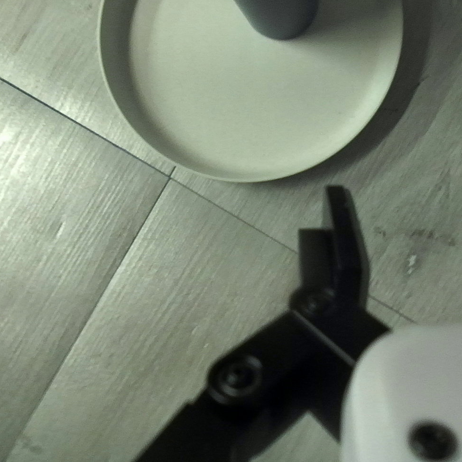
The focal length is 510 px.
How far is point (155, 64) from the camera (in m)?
0.442
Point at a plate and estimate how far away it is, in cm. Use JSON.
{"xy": [246, 103], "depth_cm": 43.4}
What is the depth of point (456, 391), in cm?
7.4
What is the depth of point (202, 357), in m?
0.427
